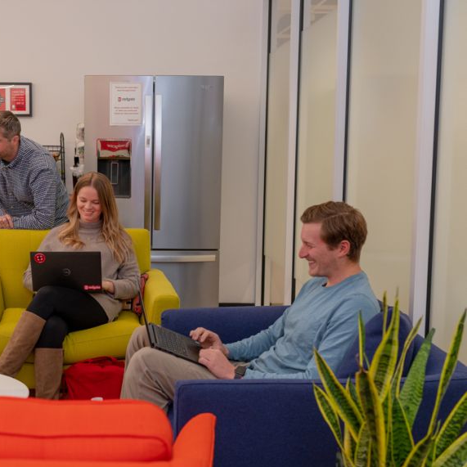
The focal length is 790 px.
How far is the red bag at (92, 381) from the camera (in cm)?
362.1
